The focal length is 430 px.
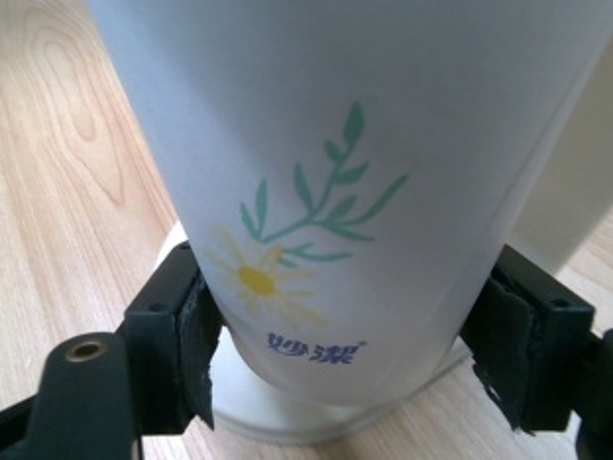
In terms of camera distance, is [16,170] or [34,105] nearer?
[16,170]

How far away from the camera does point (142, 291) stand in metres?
0.07

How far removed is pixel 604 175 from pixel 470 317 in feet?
0.15

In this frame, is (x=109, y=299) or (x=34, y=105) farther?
(x=34, y=105)

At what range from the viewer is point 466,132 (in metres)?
0.04

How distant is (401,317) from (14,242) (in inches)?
7.06

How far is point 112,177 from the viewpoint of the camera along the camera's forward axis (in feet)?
0.63

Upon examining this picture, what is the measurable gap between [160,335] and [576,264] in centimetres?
14.4

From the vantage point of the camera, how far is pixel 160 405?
0.07 m

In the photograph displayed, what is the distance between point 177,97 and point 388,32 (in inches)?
0.81

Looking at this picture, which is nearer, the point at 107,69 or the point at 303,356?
the point at 303,356

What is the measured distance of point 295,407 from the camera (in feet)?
0.41

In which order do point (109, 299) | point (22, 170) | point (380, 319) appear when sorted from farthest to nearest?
point (22, 170), point (109, 299), point (380, 319)

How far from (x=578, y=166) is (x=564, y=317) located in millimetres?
50

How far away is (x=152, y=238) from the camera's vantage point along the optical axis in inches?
6.79

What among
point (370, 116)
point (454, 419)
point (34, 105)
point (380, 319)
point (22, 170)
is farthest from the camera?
point (34, 105)

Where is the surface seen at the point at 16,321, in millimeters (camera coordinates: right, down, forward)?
(-108, 34, 157)

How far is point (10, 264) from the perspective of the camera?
0.562 feet

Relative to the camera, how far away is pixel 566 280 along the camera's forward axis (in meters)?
0.15

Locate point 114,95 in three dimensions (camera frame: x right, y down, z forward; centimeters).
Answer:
(-10.3, -7.2, 22.6)

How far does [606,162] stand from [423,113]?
0.08m

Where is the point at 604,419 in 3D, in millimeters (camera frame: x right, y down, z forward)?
(43, 27, 62)

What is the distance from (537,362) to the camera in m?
0.07
